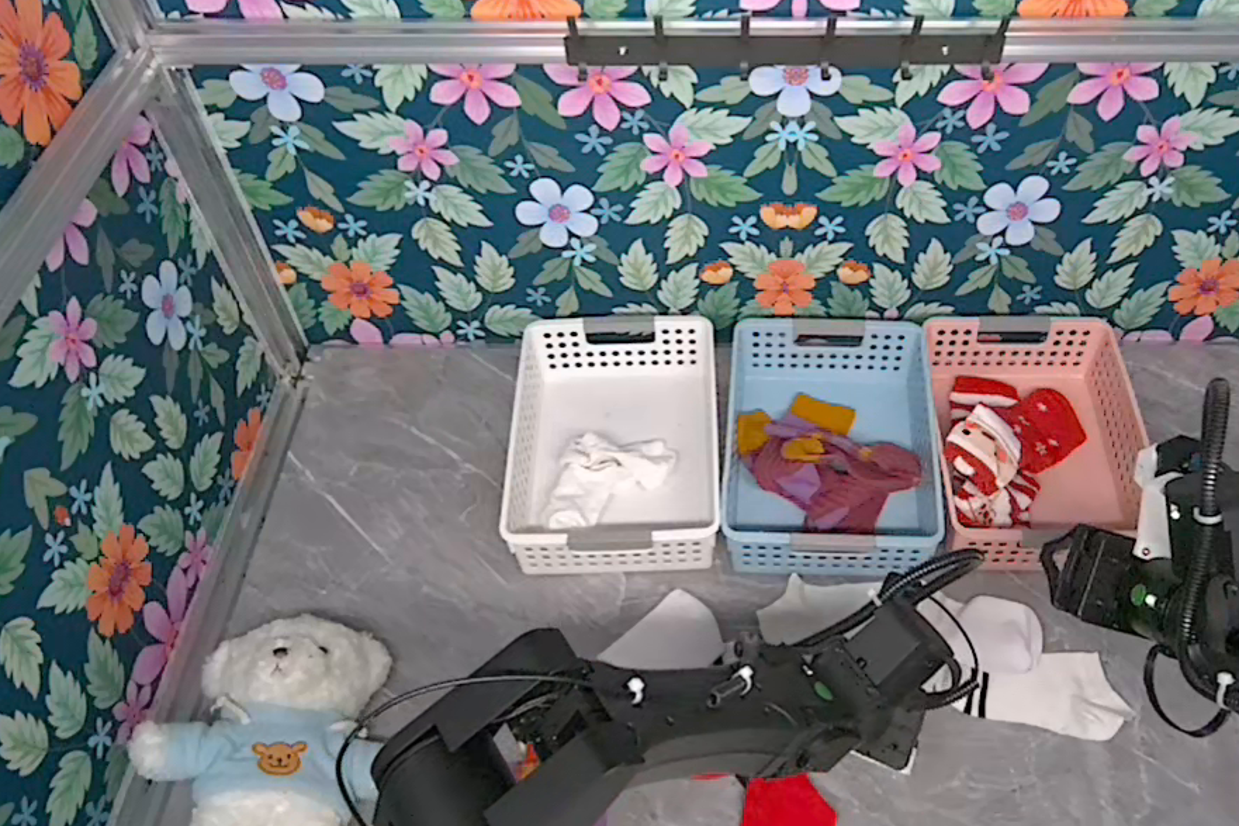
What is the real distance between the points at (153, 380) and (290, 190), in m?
0.24
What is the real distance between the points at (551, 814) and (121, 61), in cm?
82.7
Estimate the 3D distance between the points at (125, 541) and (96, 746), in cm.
18.4
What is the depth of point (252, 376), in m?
1.21
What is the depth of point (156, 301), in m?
1.01
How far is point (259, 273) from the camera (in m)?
1.15
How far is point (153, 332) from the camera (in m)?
1.01
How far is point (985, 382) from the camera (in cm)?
117.4
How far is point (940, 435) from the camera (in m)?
1.03
